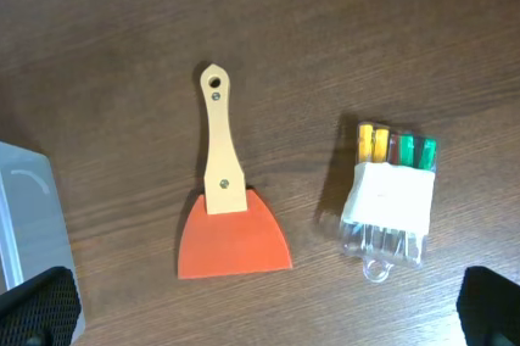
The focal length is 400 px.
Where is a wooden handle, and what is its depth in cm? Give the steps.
Location: (223, 179)
Endpoints: (217, 66), (226, 213)
Size in the image = √((226 − 217)² + (213 − 66)²) = 147 px
Actual size ≈ 12.8 cm
Depth = focal length × actual size ÷ size in the image = 400 × 12.8 ÷ 147 = 34.8 cm
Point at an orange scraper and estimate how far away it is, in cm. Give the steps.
Location: (234, 245)
Endpoints: (215, 64), (235, 273)
Size in the image = √((235 − 215)² + (273 − 64)²) = 210 px
Actual size ≈ 18.2 cm
Depth = focal length × actual size ÷ size in the image = 400 × 18.2 ÷ 210 = 34.7 cm
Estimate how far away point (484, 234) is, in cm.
34.0
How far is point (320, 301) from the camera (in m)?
0.338
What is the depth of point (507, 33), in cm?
36.2
